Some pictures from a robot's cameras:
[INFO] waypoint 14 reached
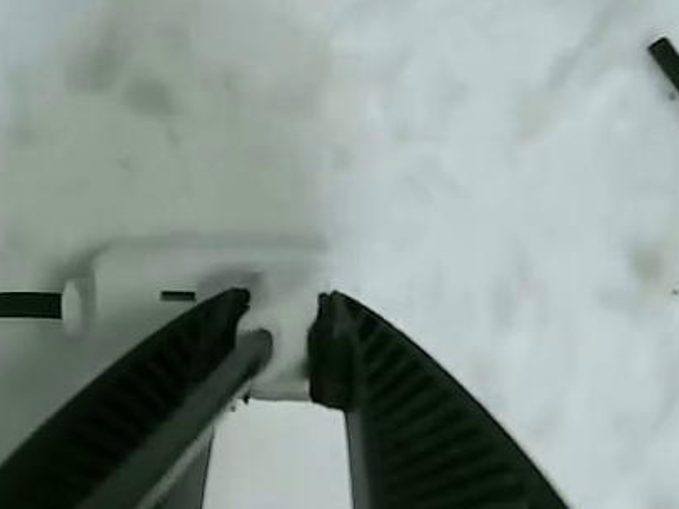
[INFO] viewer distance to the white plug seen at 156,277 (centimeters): 14.1
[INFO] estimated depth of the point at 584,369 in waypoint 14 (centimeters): 14.3
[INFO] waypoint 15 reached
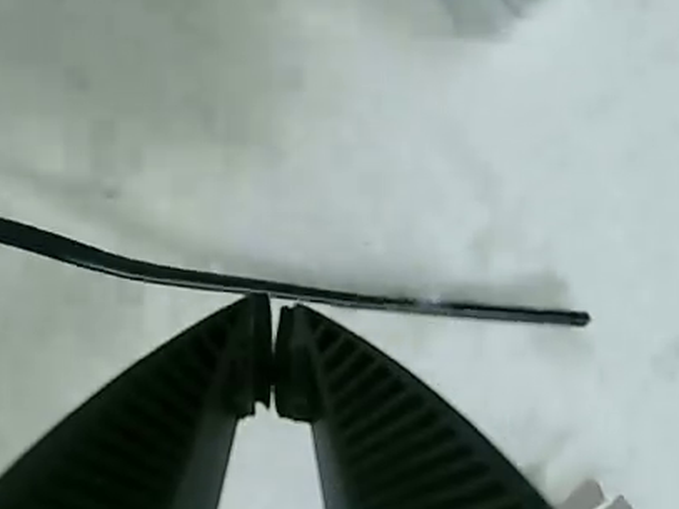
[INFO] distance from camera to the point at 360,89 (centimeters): 15.1
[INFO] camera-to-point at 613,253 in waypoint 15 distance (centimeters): 16.6
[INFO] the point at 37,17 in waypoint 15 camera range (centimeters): 14.1
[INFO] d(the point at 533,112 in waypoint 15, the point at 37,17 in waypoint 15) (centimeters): 10.0
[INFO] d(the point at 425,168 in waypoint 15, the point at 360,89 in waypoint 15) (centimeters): 2.1
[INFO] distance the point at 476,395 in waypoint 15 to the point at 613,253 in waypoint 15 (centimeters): 4.3
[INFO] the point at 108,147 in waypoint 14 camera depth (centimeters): 14.2
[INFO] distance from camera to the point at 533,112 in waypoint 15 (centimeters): 15.6
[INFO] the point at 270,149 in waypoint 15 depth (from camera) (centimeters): 15.2
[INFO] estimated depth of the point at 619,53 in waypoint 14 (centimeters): 13.8
